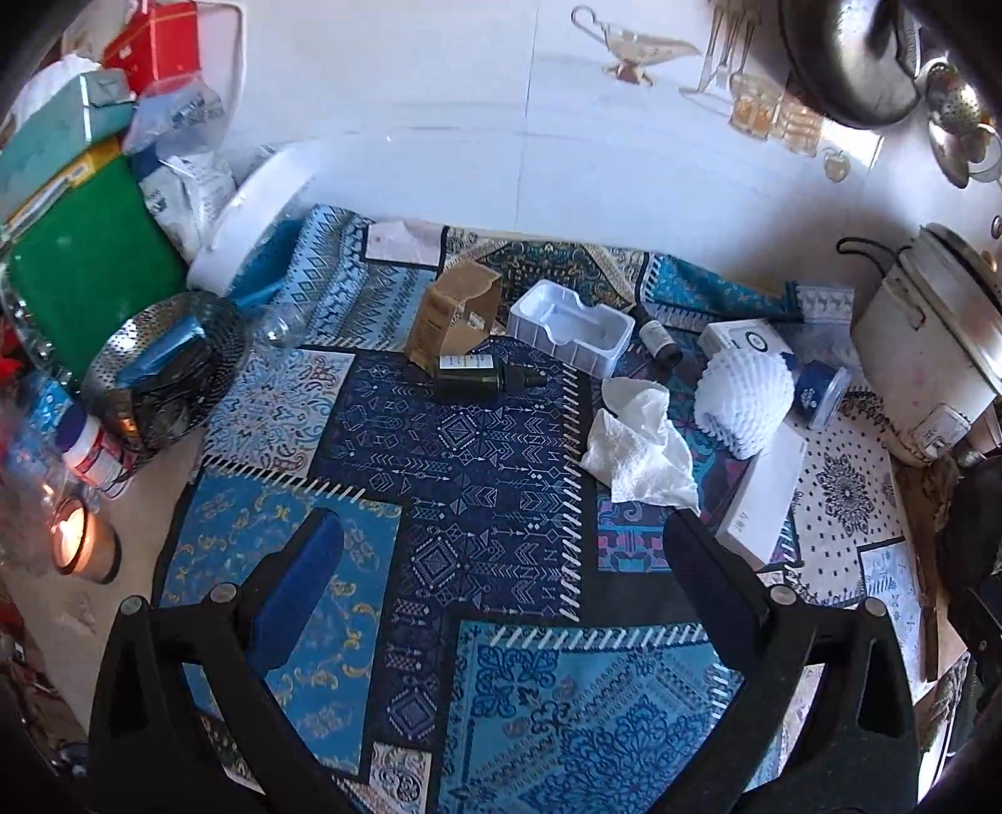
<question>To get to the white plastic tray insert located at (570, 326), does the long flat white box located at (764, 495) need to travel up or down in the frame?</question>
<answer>Up.</answer>
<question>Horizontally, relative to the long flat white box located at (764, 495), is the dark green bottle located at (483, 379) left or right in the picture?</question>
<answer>Left.</answer>
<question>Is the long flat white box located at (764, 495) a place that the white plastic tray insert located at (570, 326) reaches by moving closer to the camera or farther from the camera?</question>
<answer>Closer.</answer>
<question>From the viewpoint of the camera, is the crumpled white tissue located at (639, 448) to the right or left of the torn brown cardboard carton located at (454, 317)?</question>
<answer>Right.</answer>
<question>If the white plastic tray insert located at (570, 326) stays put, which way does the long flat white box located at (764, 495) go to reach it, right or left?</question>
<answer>Left.</answer>
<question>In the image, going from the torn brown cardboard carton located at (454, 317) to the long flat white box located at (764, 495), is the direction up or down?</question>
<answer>Down.</answer>
